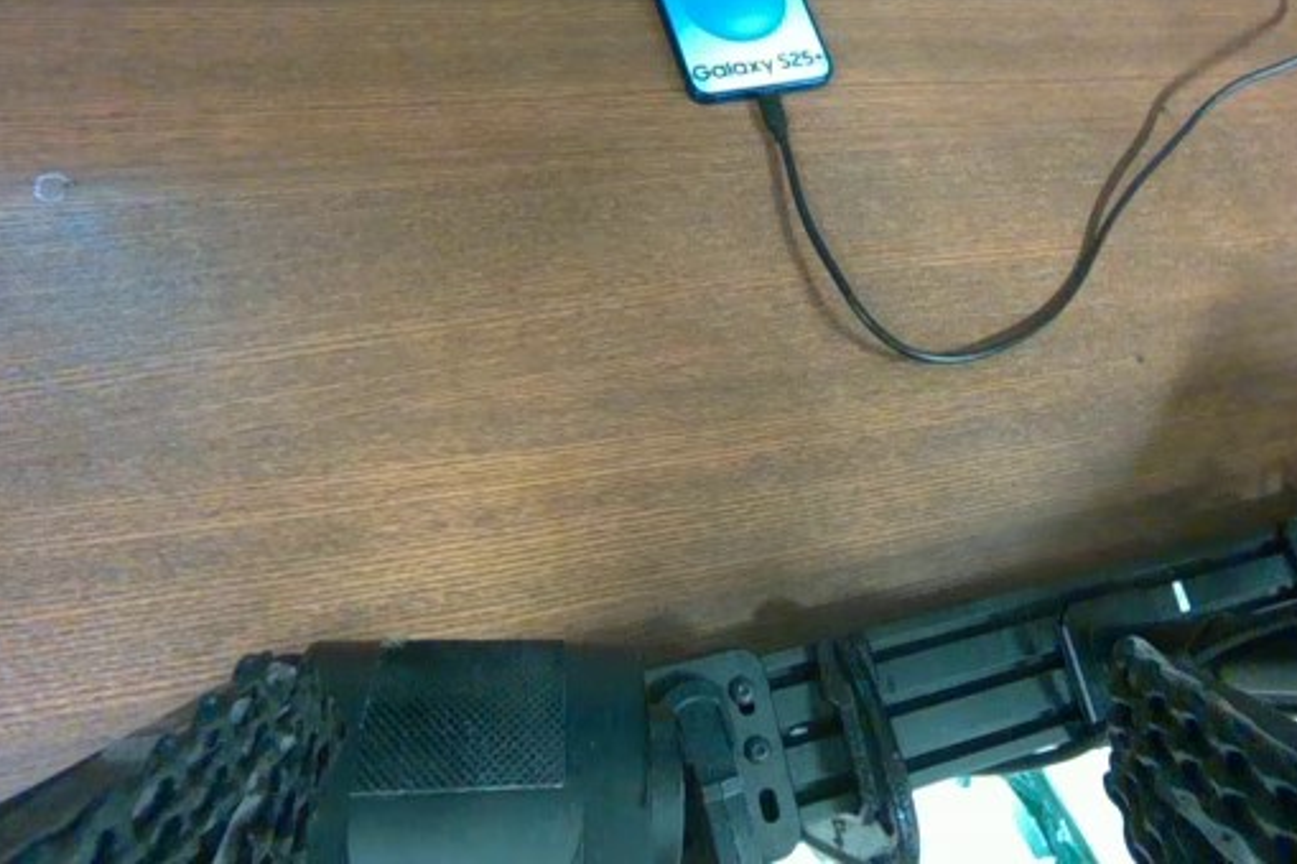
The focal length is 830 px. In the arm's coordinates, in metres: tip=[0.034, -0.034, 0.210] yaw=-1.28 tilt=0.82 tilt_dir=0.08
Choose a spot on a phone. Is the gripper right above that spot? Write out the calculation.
Phone: pixel (745, 39)
Going straight down, the gripper lands at: (583, 696)
Error right in the image ≈ 0.056 m
Error up in the image ≈ 0.303 m
Image right, in the arm's axes = (cos(yaw), sin(yaw)) = (cos(-1.28), sin(-1.28)) = (0.287, -0.958)
Image up, in the arm's axes = (-sin(yaw), cos(yaw)) = (0.958, 0.287)
Move = error right · image right + error up · image up = 0.056 · (0.287, -0.958) + 0.303 · (0.958, 0.287) = (0.306, 0.033) m
New position = tip + move = (0.034, -0.034) + (0.306, 0.033) = (0.340, -0.001) m
Length of the move = √(0.306² + 0.033²) = 0.308 m
Lined up (within 0.02 m)? 0.308 ≥ 0.02, so no
